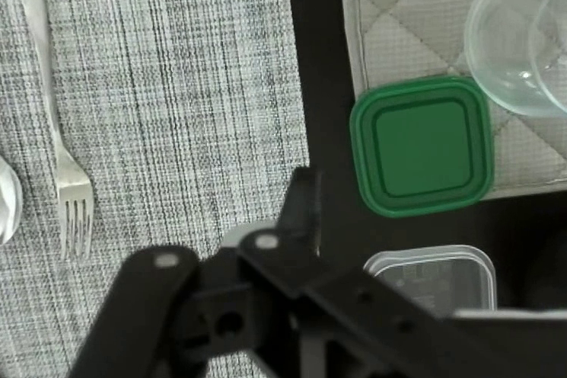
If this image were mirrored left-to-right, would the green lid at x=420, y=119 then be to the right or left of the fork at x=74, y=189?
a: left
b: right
a
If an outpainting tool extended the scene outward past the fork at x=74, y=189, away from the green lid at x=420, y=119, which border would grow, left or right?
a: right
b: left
b
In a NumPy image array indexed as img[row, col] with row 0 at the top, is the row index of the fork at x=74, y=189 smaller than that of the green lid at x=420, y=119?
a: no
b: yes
a
